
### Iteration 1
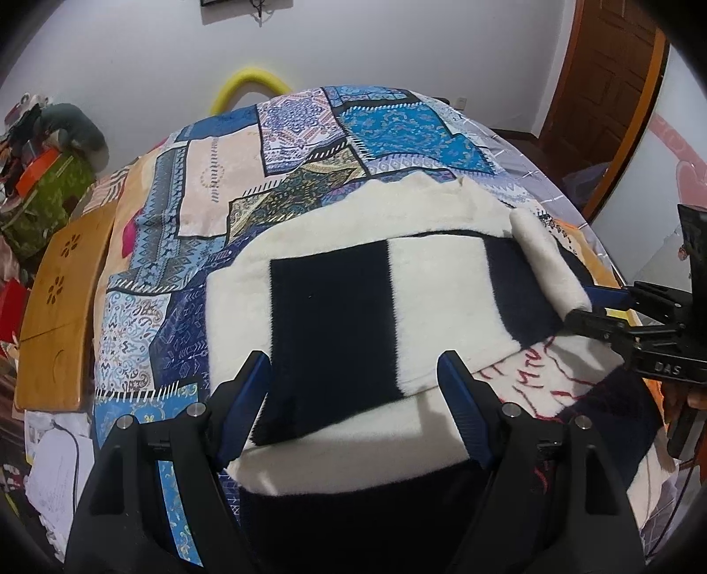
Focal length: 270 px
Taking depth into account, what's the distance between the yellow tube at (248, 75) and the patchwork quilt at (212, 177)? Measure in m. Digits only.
0.946

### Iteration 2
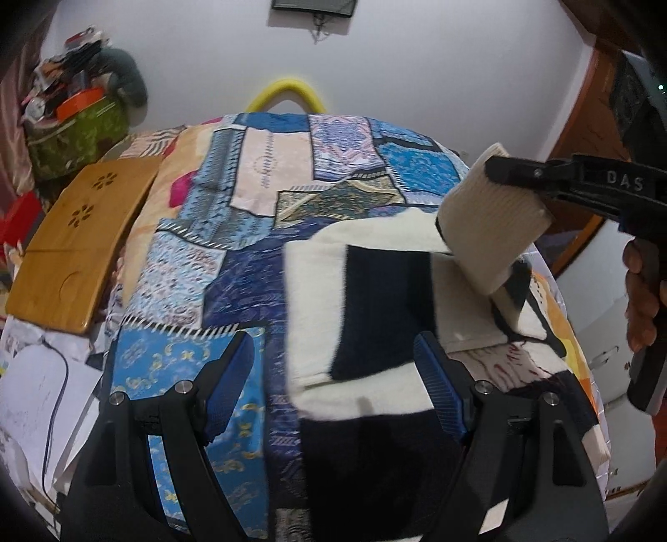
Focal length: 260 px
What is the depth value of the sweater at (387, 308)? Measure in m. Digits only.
0.250
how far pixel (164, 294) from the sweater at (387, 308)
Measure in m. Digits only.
0.256

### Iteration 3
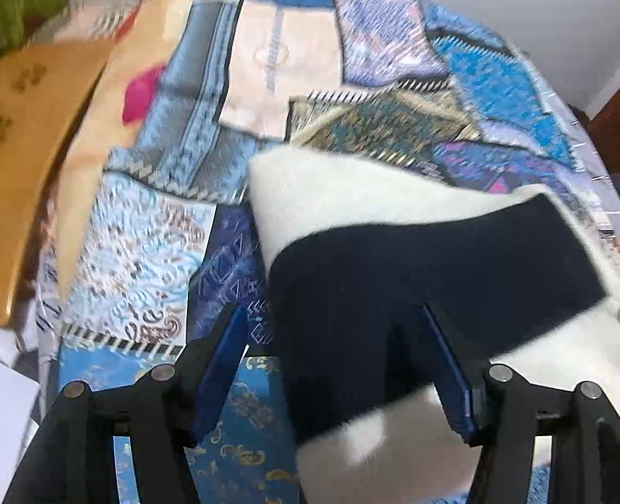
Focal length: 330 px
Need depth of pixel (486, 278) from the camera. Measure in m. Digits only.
0.153
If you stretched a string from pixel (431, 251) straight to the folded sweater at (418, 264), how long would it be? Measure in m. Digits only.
0.013

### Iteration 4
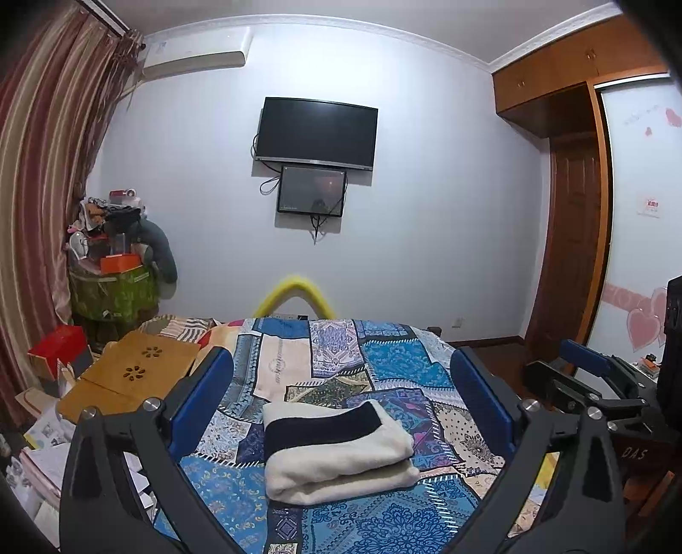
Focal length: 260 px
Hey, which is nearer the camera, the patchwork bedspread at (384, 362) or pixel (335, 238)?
patchwork bedspread at (384, 362)
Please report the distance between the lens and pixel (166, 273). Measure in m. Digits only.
1.461
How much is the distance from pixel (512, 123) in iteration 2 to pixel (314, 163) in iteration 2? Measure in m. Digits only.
1.845
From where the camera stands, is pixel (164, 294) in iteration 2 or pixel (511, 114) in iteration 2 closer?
pixel (164, 294) in iteration 2
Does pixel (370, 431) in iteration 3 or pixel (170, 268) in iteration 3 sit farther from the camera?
pixel (170, 268) in iteration 3
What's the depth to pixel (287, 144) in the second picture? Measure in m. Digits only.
0.559
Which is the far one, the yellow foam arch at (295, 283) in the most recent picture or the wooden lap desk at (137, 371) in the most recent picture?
yellow foam arch
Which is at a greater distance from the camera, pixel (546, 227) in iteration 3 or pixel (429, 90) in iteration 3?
pixel (429, 90) in iteration 3
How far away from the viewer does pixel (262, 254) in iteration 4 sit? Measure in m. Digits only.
1.624
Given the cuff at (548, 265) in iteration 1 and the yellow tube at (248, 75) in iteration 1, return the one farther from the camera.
yellow tube
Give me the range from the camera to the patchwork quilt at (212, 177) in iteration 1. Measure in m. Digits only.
0.447
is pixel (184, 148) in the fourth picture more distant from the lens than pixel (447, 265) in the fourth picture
no
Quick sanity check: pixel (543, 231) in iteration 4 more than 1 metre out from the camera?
yes
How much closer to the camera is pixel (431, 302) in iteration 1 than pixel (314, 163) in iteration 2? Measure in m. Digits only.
0.336
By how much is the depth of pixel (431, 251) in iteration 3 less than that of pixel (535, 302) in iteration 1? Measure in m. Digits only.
0.051
